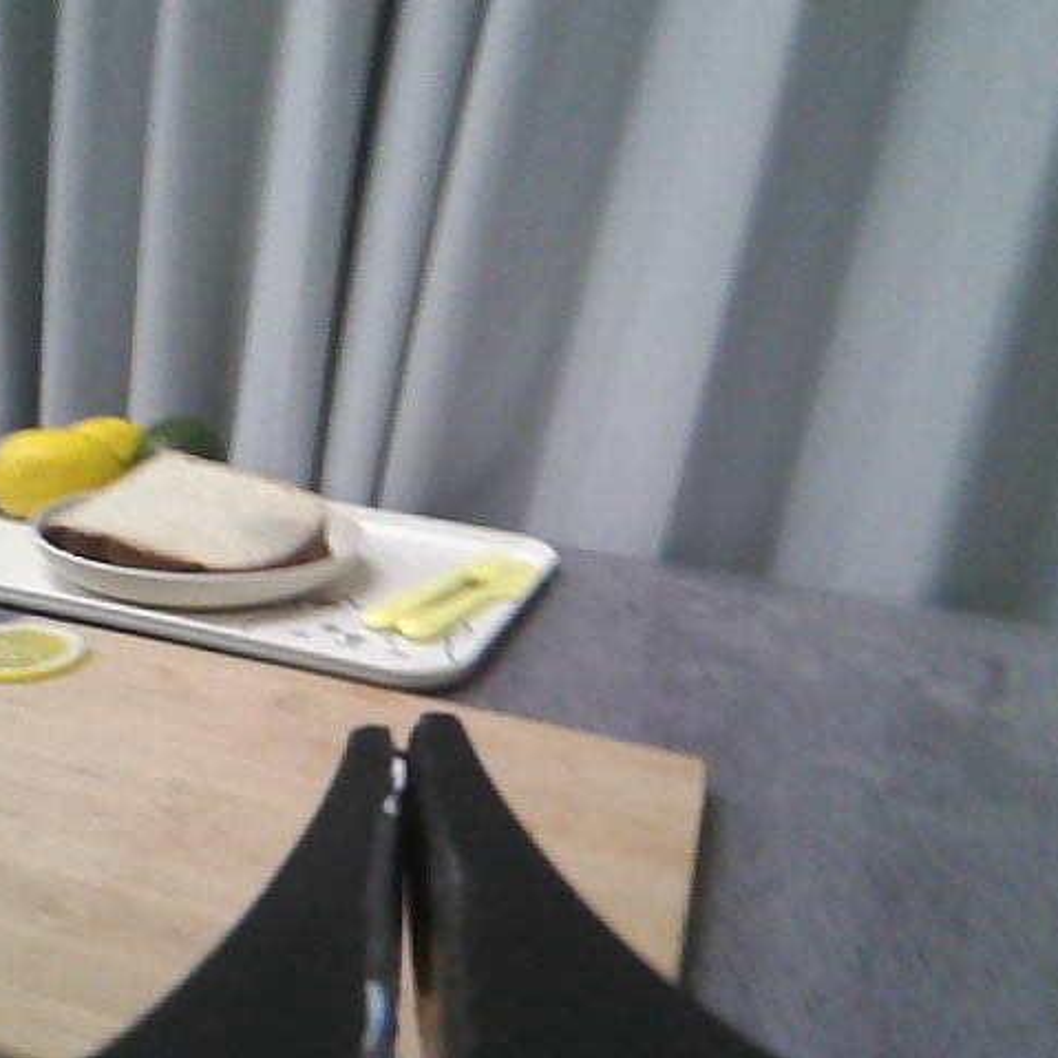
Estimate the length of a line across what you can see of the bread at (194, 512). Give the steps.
Real span ≈ 14.3 cm
Edge pixels: (80, 503), (324, 523)
Span in pixels = √((324 − 80)² + (523 − 503)²) = 245 px
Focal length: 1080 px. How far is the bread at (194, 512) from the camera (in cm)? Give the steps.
Distance = focal length × real span / span in pixels = 1080 × 14.3 / 245 = 63.0 cm
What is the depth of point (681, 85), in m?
0.735
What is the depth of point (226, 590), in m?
0.573
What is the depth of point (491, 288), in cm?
80.7
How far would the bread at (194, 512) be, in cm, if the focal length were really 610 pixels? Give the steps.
Distance = focal length × real span / span in pixels = 610 × 14.3 / 245 = 35.6 cm
